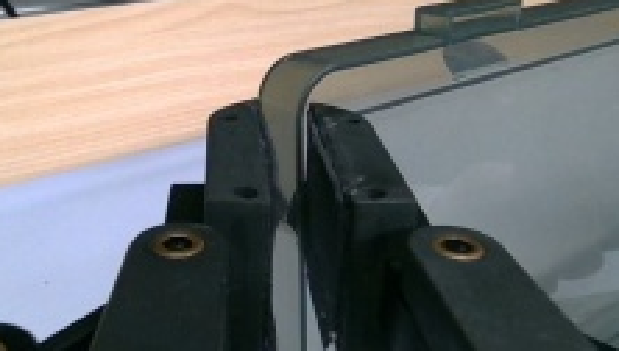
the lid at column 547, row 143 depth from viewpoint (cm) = 17
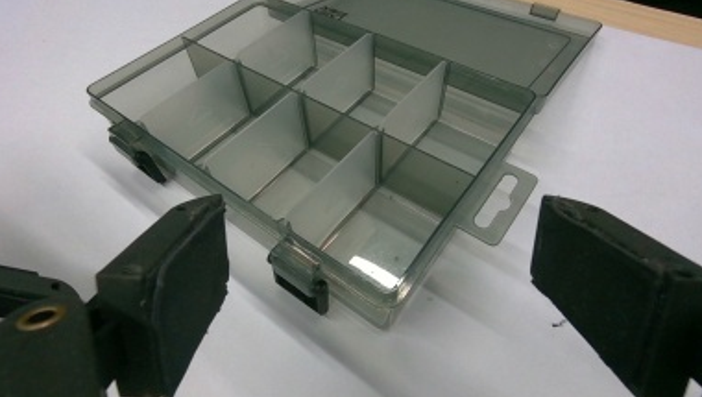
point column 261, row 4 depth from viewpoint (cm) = 27
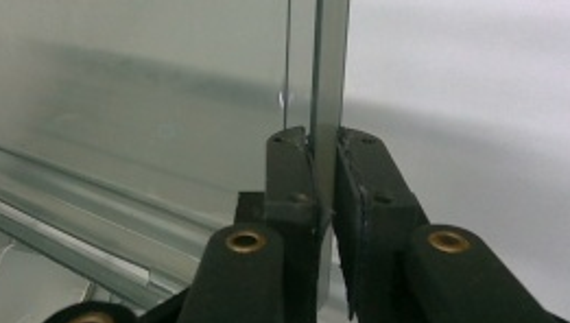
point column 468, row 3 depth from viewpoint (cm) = 16
